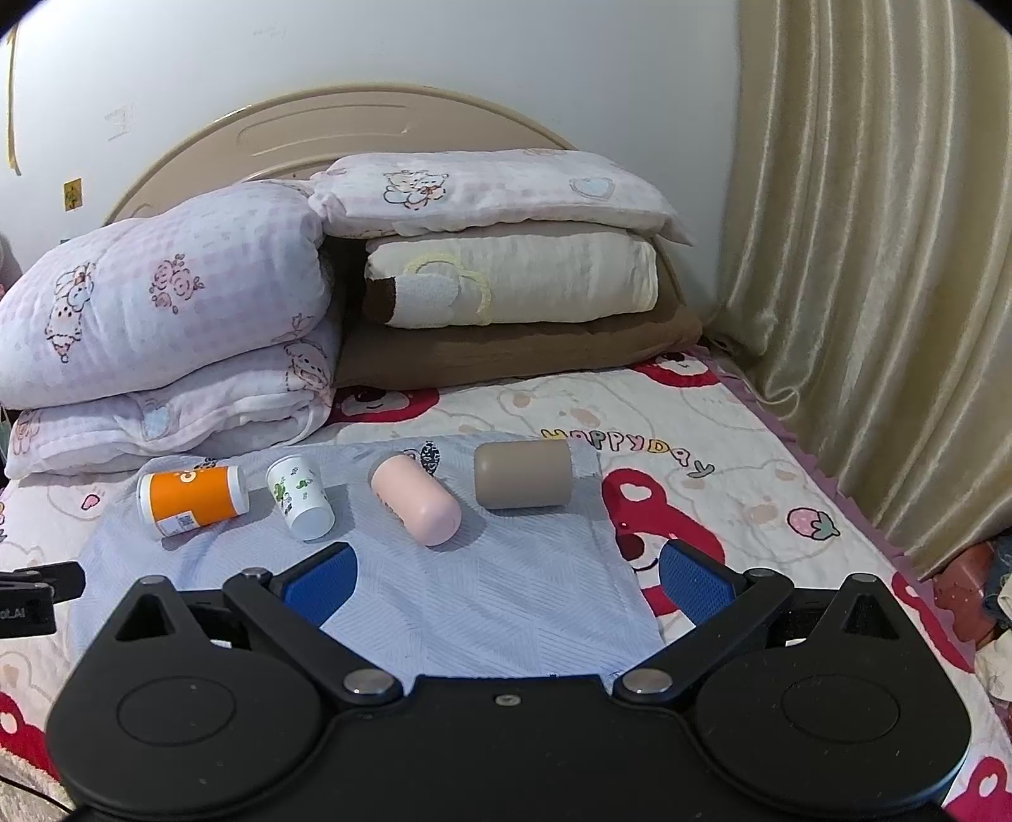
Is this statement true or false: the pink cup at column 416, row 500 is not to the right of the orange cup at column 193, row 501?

False.

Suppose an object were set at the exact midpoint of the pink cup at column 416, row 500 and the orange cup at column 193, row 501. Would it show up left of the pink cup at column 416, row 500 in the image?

Yes.

